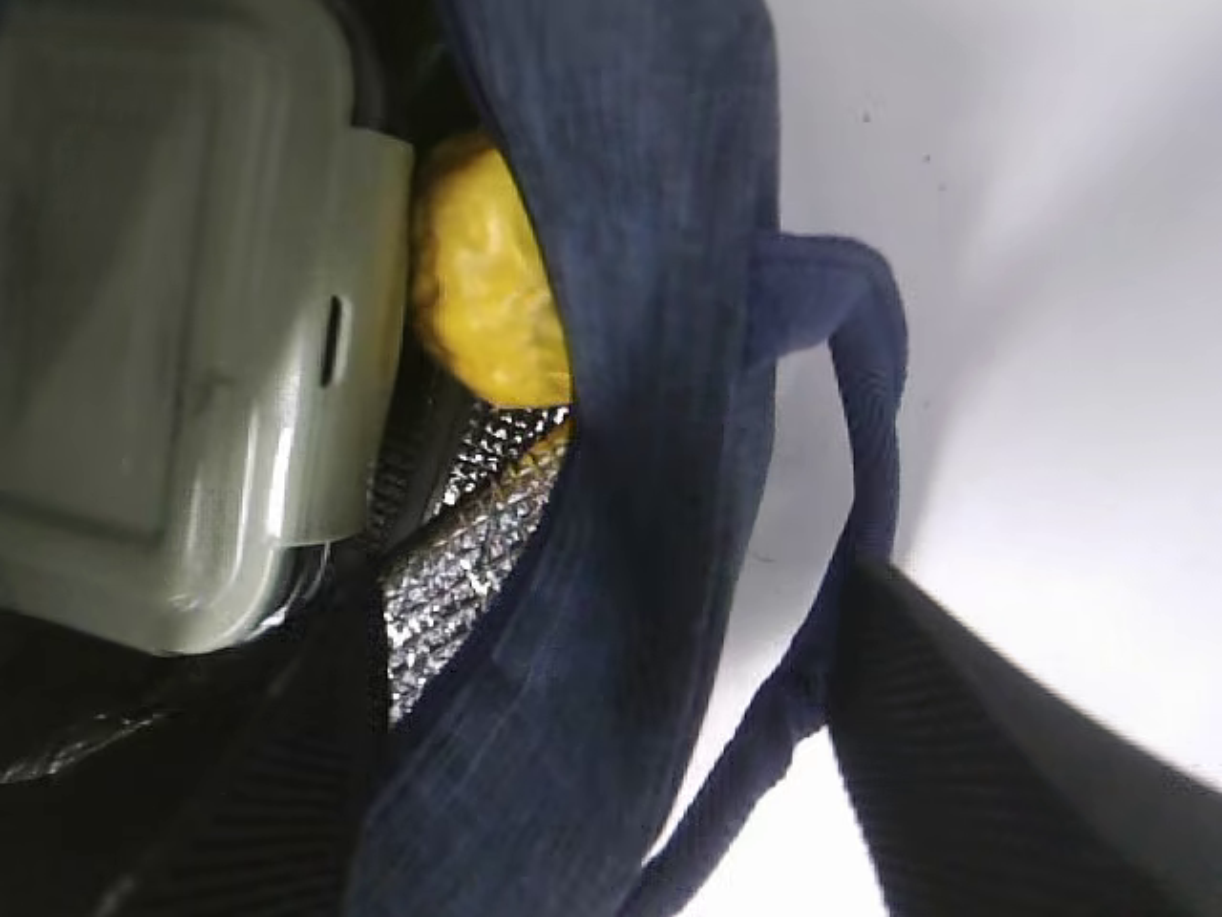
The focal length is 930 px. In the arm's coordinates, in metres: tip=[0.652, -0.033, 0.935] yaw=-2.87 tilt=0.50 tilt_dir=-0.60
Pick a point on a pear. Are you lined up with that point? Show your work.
Pear: at (487, 268)
Where the gripper would land: (767, 494)
Gap right in the image ≈ -0.053 m
Gap up in the image ≈ 0.055 m
Image right, in the arm's axes = (cos(yaw), sin(yaw)) = (cos(-2.87), sin(-2.87)) = (-0.963, -0.268)
Image up, in the arm's axes = (-sin(yaw), cos(yaw)) = (0.268, -0.963)
Move = gap right × image right + gap up × image up = -0.053 × (-0.963, -0.268) + 0.055 × (0.268, -0.963) = (0.066, -0.039) m
New position = tip + move = (0.652, -0.033) + (0.066, -0.039) = (0.718, -0.072) m
Distance to move = √(0.066² + (-0.039)²) = 0.077 m
Lined up (within 0.02 m)? 0.077 ≥ 0.02, so no
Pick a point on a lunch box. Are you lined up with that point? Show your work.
Lunch box: at (174, 325)
Where the gripper would land: (767, 494)
Gap right in the image ≈ -0.104 m
Gap up in the image ≈ 0.043 m
Image right, in the arm's axes = (cos(yaw), sin(yaw)) = (cos(-2.87), sin(-2.87)) = (-0.963, -0.268)
Image up, in the arm's axes = (-sin(yaw), cos(yaw)) = (0.268, -0.963)
Move = gap right × image right + gap up × image up = -0.104 × (-0.963, -0.268) + 0.043 × (0.268, -0.963) = (0.112, -0.014) m
New position = tip + move = (0.652, -0.033) + (0.112, -0.014) = (0.764, -0.047) m
Distance to move = √(0.112² + (-0.014)²) = 0.113 m
Lined up (within 0.02 m)? 0.113 ≥ 0.02, so no
